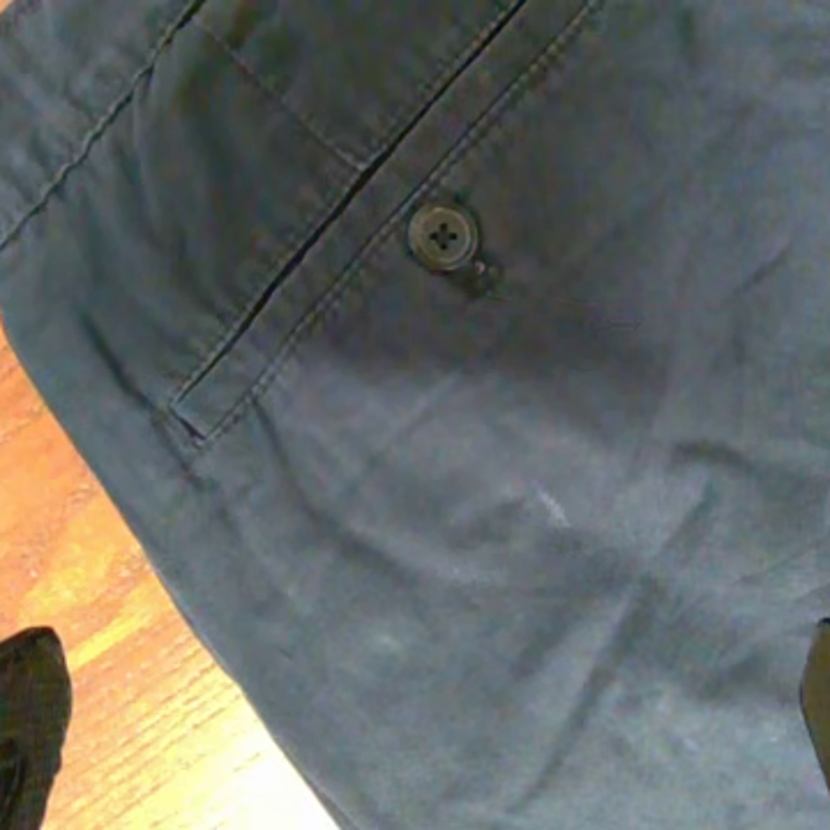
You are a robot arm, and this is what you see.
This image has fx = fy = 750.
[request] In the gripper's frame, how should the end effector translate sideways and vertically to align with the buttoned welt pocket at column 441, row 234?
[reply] 0.1 inches right / 1.5 inches up.
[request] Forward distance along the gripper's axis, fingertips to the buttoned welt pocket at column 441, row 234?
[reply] 3.7 inches.
